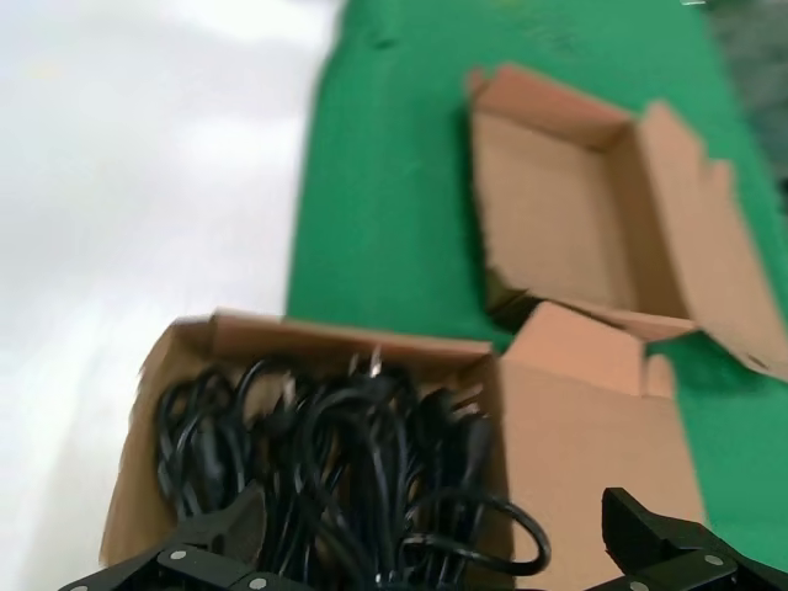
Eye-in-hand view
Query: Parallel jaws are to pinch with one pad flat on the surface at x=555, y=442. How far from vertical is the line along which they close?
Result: 14 deg
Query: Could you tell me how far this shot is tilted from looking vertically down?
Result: 33 deg
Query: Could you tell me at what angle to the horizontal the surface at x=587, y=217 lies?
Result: 2 deg
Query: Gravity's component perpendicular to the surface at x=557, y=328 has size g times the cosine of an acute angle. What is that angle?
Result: 30 deg
